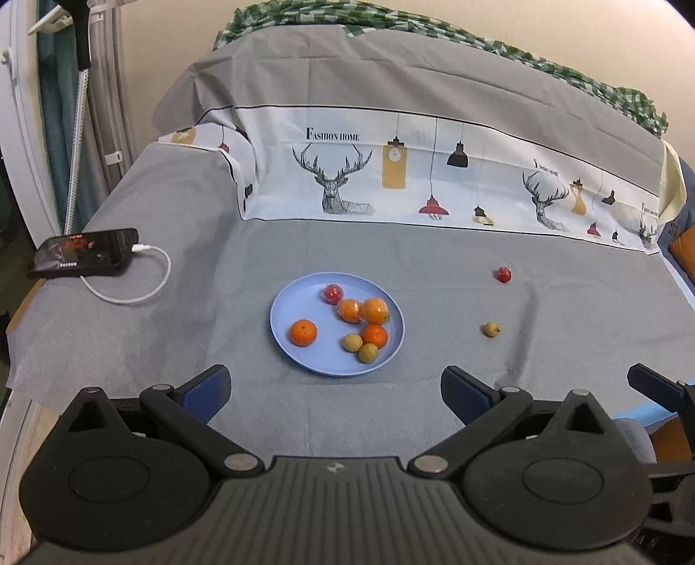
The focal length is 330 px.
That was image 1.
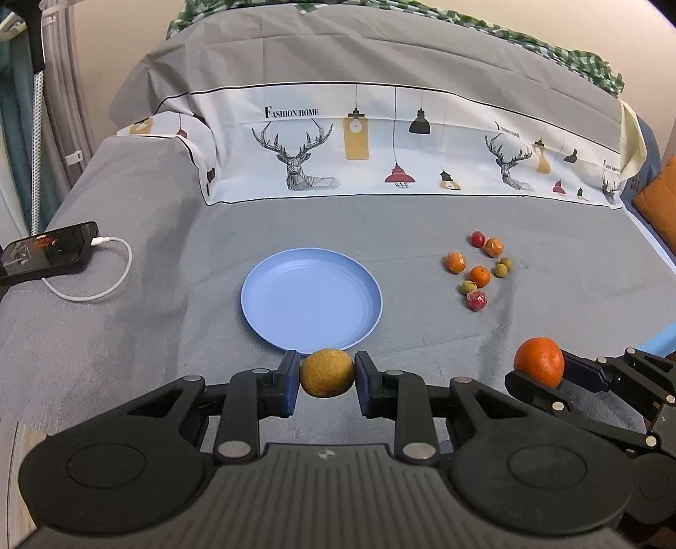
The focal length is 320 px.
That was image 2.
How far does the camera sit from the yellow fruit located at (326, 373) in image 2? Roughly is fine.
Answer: 5 inches
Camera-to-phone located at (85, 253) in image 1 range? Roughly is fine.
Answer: 12 inches
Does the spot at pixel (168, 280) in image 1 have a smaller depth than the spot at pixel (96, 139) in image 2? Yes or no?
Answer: yes
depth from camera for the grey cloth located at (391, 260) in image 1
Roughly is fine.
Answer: 25 inches
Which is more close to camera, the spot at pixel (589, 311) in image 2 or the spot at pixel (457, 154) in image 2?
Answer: the spot at pixel (589, 311) in image 2
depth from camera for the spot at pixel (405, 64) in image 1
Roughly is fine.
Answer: 25 inches
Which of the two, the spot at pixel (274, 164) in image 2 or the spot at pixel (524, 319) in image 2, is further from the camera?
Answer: the spot at pixel (274, 164) in image 2
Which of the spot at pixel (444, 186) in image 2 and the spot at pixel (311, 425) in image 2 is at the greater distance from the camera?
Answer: the spot at pixel (444, 186) in image 2
